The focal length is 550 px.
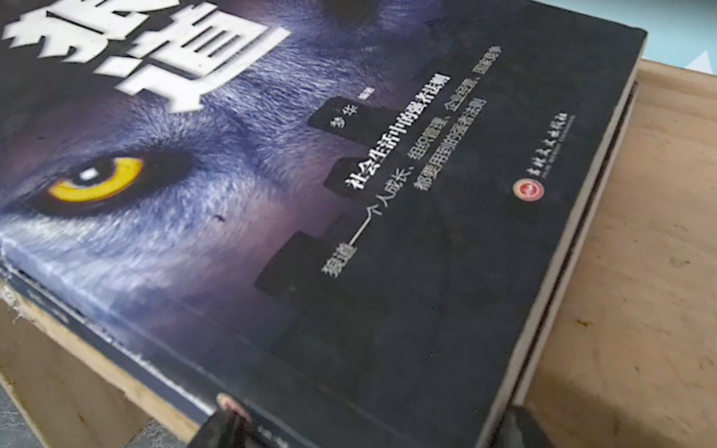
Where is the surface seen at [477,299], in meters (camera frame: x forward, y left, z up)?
(0.108, -0.023, -0.013)

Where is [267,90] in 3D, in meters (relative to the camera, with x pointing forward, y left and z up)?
(0.152, 0.025, 0.036)

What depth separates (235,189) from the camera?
0.425ft

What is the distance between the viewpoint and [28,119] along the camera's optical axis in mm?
151

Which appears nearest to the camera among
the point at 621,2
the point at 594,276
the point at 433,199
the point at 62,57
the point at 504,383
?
the point at 504,383

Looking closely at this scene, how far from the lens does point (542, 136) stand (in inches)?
5.26

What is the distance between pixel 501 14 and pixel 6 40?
6.30 inches

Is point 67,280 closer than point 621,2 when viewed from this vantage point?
Yes

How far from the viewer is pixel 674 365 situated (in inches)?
4.95

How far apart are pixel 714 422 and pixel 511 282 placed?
0.05 meters

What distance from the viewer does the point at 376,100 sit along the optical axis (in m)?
0.15

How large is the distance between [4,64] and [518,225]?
15.8 centimetres

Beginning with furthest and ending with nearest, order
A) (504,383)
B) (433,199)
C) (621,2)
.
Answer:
(621,2), (433,199), (504,383)

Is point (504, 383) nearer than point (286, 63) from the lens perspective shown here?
Yes

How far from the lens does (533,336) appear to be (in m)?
0.11

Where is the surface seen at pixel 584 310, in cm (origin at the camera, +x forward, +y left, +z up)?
(13.7, -5.5, -1.9)

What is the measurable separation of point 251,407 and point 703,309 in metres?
0.11

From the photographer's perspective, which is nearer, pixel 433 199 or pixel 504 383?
pixel 504 383

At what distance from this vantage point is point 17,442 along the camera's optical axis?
0.36 meters

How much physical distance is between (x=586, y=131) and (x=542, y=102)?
1.4cm

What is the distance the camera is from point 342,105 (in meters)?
0.15

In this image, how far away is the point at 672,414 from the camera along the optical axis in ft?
0.39

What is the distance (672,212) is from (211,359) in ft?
0.43
